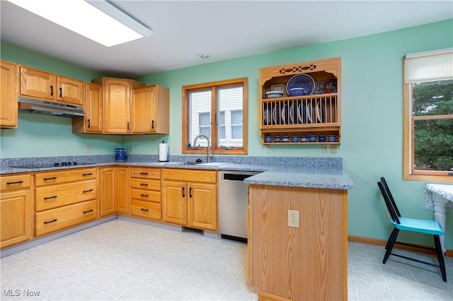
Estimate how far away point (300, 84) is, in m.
2.77
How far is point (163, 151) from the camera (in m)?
3.73
